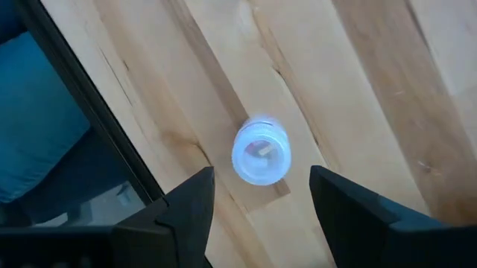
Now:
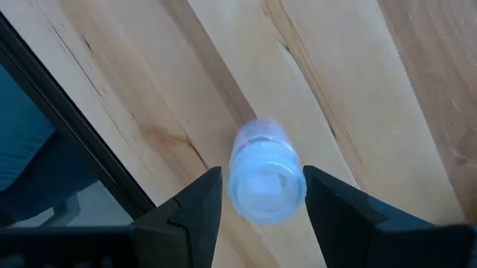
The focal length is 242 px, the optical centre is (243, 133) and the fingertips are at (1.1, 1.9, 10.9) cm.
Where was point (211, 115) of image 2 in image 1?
[216, 121]
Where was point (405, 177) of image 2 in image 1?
[379, 181]
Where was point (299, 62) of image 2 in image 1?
[288, 84]
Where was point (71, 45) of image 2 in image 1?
[114, 67]
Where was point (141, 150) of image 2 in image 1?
[160, 151]
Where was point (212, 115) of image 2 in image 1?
[217, 122]
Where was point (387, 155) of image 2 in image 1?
[362, 163]
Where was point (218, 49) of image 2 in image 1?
[224, 70]
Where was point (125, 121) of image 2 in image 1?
[149, 127]
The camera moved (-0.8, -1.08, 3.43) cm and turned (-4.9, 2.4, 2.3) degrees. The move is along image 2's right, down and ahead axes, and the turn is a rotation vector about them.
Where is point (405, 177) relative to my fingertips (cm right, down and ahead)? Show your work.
Same point in image 1: (379, 181)
Lens distortion: small
Without the rotation = (379, 181) rotated by (4.9, -2.4, -2.3) degrees = (366, 154)
Parallax in x = 366 − 405 = -39 px
Pixels from centre = 366 − 243 = 123 px
Depth = (focal length × move right − pixels from centre × move ahead) ÷ parallax = (242 × (-0.8) − 123 × 3.43) ÷ (-39) = (-193.6 − 421.89) ÷ (-39) = -615.49 ÷ (-39) = 15.8 cm
Right of the camera = (x − centre x) × depth ÷ focal length = (405 − 243) × 15.8 ÷ 242 = 10.6 cm
Down from the camera = (y − centre y) × depth ÷ focal length = (177 − 133) × 15.8 ÷ 242 = 2.9 cm
Offset = (right, down, depth) − fingertips = (10.6, 2.9, 15.8) − (1.1, 1.9, 10.9) = (9.5, 1.0, 4.9) cm
Between the fingers? no
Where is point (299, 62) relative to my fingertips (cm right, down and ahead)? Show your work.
Same point in image 1: (288, 84)
Lens distortion: small
Without the rotation = (288, 84) rotated by (4.9, -2.4, -2.3) degrees = (276, 61)
Parallax in x = 276 − 299 = -23 px
Pixels from centre = 276 − 243 = 33 px
Depth = (focal length × move right − pixels from centre × move ahead) ÷ parallax = (242 × (-0.8) − 33 × 3.43) ÷ (-23) = (-193.6 − 113.19) ÷ (-23) = -306.79 ÷ (-23) = 13.3 cm
Right of the camera = (x − centre x) × depth ÷ focal length = (299 − 243) × 13.3 ÷ 242 = 3.1 cm
Down from the camera = (y − centre y) × depth ÷ focal length = (62 − 133) × 13.3 ÷ 242 = -3.9 cm
Offset = (right, down, depth) − fingertips = (3.1, -3.9, 13.3) − (1.1, 1.9, 10.9) = (2.0, -5.8, 2.4) cm
Between the fingers? no
